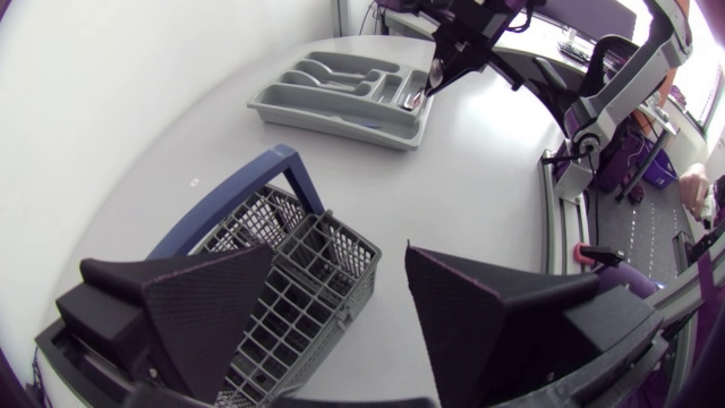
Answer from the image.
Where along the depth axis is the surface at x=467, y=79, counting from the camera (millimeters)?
619 millimeters
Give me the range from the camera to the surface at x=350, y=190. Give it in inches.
15.8 inches
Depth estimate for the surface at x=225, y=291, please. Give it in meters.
0.067 meters
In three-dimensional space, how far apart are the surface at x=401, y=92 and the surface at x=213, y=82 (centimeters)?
58.9 centimeters
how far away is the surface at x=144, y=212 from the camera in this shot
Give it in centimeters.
39.5 centimeters
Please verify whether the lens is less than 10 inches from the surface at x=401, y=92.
no
